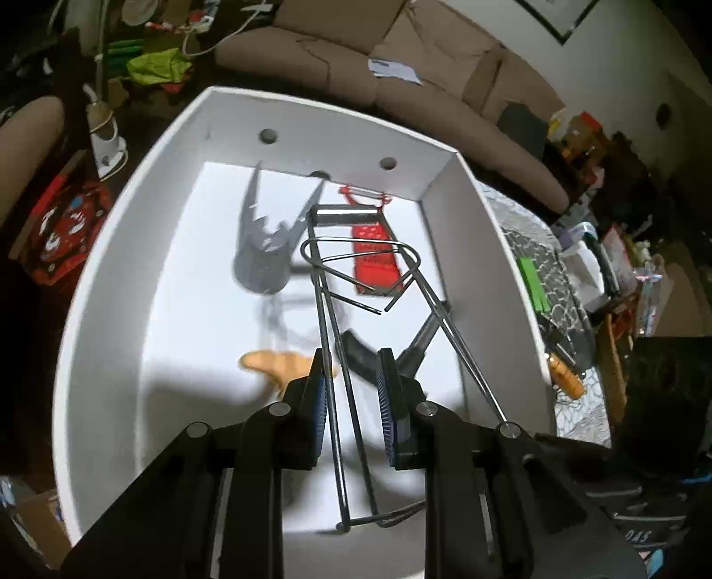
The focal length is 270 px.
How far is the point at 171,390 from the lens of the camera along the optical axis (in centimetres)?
16.1

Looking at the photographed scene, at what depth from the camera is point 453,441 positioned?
62 millimetres

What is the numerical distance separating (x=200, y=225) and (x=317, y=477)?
24.8cm

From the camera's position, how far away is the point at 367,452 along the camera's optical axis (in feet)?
0.65

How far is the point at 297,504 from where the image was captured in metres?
0.15

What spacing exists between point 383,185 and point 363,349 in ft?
0.73

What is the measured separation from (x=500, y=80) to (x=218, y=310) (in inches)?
67.65

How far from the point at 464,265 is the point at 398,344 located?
0.370ft

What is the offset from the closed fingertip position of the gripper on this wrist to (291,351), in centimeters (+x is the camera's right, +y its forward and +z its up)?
(-5.1, 8.7, -1.8)

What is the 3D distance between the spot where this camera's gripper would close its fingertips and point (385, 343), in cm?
13.0

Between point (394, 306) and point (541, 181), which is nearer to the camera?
point (394, 306)

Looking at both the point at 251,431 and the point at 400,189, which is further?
the point at 400,189

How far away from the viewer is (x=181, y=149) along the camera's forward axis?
0.605 feet

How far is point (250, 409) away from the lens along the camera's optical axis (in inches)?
7.13

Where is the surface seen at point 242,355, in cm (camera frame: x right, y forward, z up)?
(-8.3, 18.8, -5.0)

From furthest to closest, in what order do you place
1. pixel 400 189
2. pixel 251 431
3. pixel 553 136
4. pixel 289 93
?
pixel 553 136 > pixel 289 93 > pixel 400 189 > pixel 251 431

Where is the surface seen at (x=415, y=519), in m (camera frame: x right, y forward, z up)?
(0.050, 0.160, -0.189)

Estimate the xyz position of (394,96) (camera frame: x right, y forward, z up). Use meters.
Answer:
(0.146, 0.802, 0.677)

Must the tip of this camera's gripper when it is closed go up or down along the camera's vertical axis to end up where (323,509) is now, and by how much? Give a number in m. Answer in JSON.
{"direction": "down", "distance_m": 0.135}

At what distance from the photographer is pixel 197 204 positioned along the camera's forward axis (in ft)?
0.81

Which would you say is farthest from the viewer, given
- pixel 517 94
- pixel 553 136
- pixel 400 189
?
pixel 553 136

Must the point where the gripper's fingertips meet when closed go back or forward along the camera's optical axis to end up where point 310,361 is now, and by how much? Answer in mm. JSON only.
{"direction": "forward", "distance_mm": 76}

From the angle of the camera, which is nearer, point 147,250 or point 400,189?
point 147,250

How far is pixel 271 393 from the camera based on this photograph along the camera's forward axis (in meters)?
0.19

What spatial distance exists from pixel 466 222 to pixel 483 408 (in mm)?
197

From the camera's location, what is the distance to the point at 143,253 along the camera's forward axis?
154 mm

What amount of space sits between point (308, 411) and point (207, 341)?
15.5 cm
